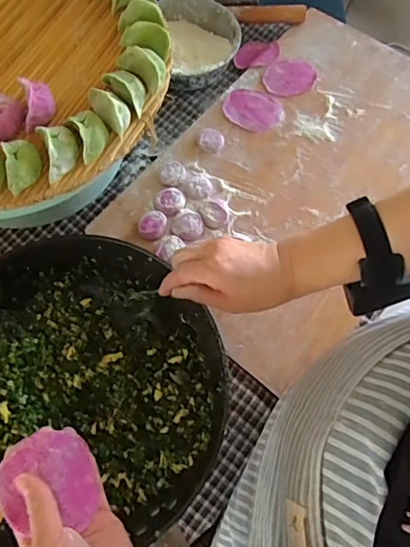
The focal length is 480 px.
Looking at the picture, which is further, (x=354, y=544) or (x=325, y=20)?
(x=325, y=20)

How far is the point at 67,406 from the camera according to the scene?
0.540 metres

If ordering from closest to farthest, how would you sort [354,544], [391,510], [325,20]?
[391,510] → [354,544] → [325,20]

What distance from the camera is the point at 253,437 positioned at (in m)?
0.586

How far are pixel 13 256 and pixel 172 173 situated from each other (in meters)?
0.245

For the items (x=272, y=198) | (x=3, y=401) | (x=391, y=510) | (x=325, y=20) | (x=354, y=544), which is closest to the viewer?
(x=391, y=510)

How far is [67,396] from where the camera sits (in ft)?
1.776

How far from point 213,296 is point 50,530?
228 millimetres

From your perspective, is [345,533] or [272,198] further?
[272,198]

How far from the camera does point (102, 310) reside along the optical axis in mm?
602

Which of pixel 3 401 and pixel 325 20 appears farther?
pixel 325 20

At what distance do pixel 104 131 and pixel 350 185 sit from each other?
35.8 centimetres

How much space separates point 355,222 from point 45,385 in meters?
0.377

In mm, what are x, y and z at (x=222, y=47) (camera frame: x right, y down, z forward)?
(28, -356, 733)

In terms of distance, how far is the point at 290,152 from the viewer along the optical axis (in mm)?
686

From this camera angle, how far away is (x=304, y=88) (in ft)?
2.391

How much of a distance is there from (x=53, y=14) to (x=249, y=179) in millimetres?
336

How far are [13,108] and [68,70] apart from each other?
0.297 ft

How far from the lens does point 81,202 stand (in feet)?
2.187

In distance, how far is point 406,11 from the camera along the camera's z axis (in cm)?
124.4

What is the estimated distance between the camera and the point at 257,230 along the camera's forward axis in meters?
0.649

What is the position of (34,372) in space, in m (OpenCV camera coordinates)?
(-0.193, 0.112, 0.551)

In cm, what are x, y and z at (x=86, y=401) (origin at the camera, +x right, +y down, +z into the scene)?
(-13.3, 14.1, 54.6)
